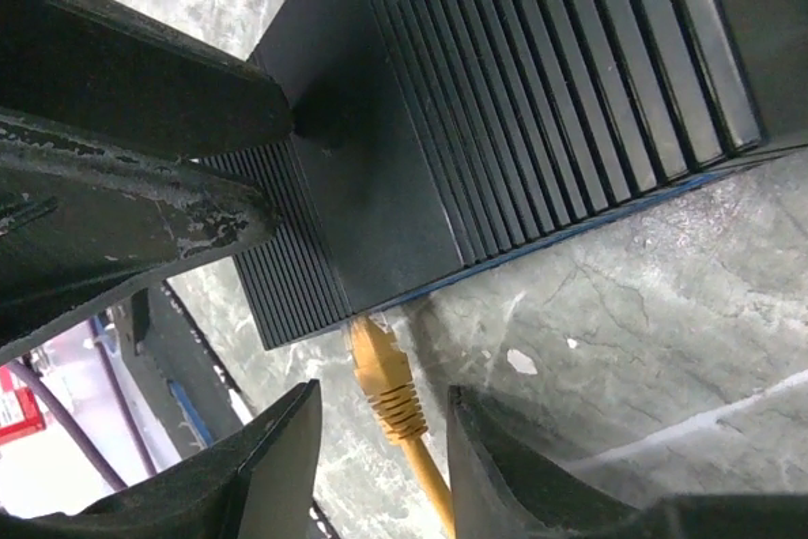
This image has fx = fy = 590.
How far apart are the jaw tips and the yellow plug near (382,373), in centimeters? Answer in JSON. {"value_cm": 0.9}
